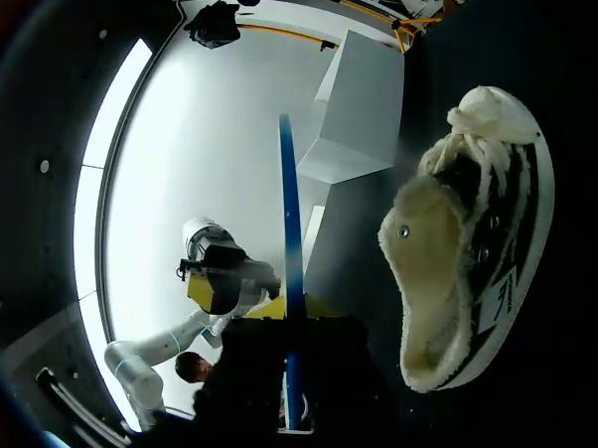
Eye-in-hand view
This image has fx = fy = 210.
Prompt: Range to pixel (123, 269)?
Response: Looks like 146.1 cm.

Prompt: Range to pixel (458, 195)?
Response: Looks like 7.3 cm.

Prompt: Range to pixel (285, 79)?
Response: Looks like 141.8 cm.

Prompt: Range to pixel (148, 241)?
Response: Looks like 146.4 cm.

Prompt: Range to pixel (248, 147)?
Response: Looks like 147.5 cm.

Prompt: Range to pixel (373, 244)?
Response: Looks like 33.9 cm.

